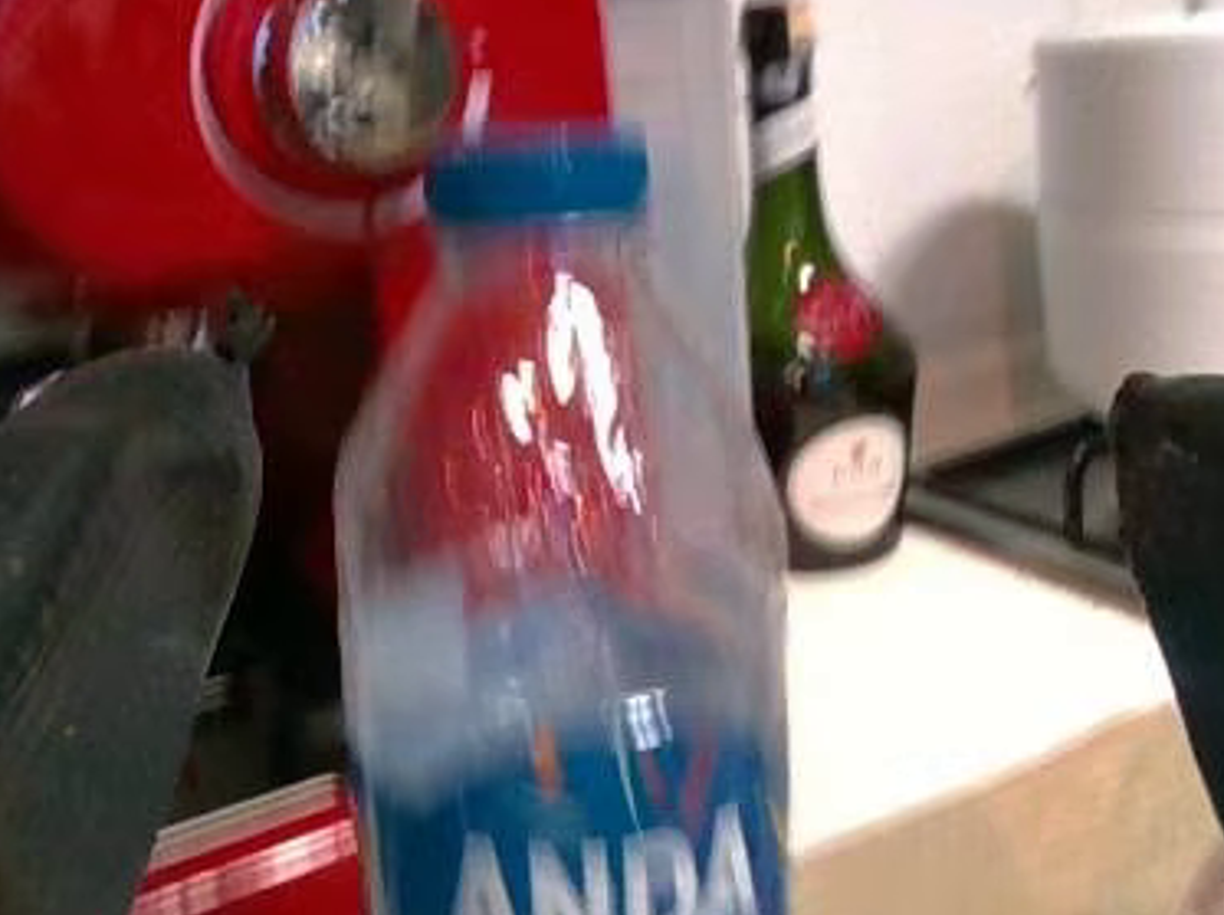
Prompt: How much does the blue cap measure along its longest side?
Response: 28 millimetres

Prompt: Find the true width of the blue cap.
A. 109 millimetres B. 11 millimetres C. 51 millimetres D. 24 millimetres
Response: B.

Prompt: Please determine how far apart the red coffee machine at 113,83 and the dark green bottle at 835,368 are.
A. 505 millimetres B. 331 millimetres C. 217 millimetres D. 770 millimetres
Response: B.

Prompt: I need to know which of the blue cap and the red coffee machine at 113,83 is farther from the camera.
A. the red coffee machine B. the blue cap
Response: A.

